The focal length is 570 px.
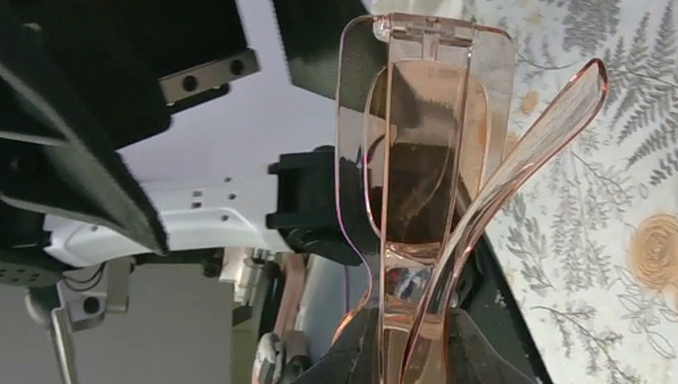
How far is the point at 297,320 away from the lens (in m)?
1.006

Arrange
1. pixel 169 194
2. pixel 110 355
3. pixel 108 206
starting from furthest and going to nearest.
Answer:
pixel 110 355 → pixel 169 194 → pixel 108 206

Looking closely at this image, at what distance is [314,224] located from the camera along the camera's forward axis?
452mm

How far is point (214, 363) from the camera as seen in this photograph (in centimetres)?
226.7

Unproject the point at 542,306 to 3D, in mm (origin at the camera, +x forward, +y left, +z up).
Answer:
(362, -136, -76)

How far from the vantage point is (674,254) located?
0.268 metres

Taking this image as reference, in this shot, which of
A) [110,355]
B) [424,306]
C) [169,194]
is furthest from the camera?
[110,355]

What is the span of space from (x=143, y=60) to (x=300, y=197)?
26.3 cm

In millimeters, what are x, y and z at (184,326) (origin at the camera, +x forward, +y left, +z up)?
(2305, 602, -533)

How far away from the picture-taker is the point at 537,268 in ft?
1.232

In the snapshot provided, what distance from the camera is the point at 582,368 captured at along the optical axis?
12.46 inches

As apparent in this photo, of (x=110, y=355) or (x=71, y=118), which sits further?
(x=110, y=355)

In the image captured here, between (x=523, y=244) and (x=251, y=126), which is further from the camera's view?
(x=251, y=126)

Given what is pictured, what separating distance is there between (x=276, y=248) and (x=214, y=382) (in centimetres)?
192.8

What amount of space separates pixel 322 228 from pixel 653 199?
0.248 metres

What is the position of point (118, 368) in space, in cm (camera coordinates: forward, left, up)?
(220.7, 81.9, -66.6)

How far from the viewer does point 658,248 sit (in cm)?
27.8

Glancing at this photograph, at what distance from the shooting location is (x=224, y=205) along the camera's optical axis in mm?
475

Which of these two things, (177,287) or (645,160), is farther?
(177,287)

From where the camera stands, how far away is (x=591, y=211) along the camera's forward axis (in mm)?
333

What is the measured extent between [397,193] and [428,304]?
27 mm

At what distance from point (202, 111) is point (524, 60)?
45.9cm

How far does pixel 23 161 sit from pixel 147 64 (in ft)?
0.170
